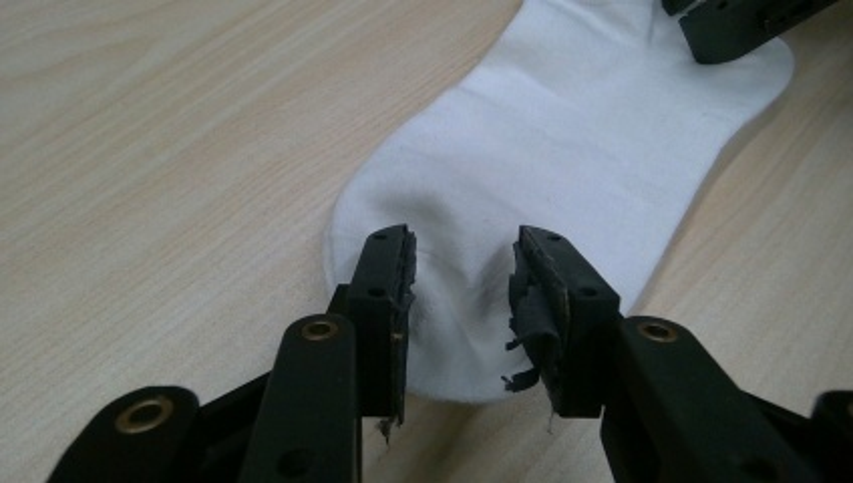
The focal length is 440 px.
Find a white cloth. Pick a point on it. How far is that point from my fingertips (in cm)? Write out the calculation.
Where the fingertips would meet: pixel (463, 270), depth: about 11.4 cm
White cloth: pixel (566, 145), depth: about 13.4 cm
Forward = object depth - fingertip depth = 13.4 - 11.4 = 2.0 cm
Right of the fingertips: about 3.3 cm
Down from the fingertips: about -3.7 cm
Straight-line distance = sqrt(forward^2 + right^2 + down^2) = sqrt(2.0^2 + 3.3^2 + (-3.7)^2) = 5.3 cm
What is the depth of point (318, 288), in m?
0.118
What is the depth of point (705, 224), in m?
0.135
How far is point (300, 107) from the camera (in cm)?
14.8
